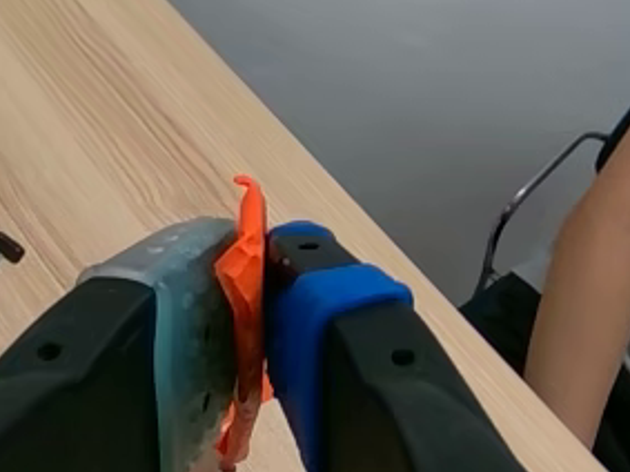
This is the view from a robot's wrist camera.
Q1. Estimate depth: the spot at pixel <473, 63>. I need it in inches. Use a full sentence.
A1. Looking through the camera, the spot at pixel <473, 63> is about 38.9 in away.

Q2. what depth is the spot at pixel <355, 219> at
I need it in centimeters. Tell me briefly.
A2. The depth of the spot at pixel <355, 219> is 61.5 cm.

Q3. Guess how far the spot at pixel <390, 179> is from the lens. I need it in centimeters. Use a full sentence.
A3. In this image, the depth of the spot at pixel <390, 179> is roughly 112.2 cm.

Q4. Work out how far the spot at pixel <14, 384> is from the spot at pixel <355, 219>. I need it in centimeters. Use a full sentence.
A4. Measured point to point, the spot at pixel <14, 384> and the spot at pixel <355, 219> are 53.8 cm apart.

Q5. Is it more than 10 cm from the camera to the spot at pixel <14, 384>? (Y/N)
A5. N

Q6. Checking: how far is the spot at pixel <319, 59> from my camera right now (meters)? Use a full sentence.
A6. The spot at pixel <319, 59> is at a depth of 1.001 m.

